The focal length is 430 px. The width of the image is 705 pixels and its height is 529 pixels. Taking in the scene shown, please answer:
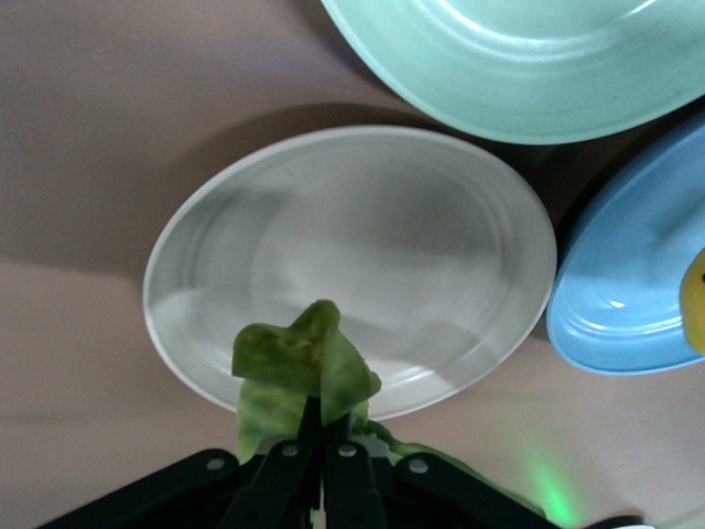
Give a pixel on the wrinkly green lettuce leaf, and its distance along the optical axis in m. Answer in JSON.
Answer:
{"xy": [295, 354], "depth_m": 0.140}

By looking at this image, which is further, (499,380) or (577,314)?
(499,380)

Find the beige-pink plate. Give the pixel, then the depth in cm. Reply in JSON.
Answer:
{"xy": [365, 243], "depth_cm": 20.4}

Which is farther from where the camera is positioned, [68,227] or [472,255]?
[472,255]

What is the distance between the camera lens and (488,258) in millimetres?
219

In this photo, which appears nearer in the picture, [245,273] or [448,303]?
[245,273]

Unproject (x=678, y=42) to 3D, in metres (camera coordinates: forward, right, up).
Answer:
(0.155, 0.117, 0.083)

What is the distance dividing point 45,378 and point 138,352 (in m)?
0.058

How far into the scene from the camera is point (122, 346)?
234 millimetres

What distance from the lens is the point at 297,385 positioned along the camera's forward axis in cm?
14.0

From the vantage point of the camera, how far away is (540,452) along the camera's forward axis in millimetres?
406

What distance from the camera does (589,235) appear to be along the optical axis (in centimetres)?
21.0

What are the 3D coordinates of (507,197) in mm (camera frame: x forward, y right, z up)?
(188, 67, 31)

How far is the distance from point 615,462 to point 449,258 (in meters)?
0.387

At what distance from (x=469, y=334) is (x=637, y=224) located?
105mm

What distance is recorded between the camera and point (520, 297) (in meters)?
0.227

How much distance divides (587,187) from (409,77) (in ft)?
0.393

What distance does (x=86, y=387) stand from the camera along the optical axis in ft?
0.829

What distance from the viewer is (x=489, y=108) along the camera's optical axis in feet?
0.505
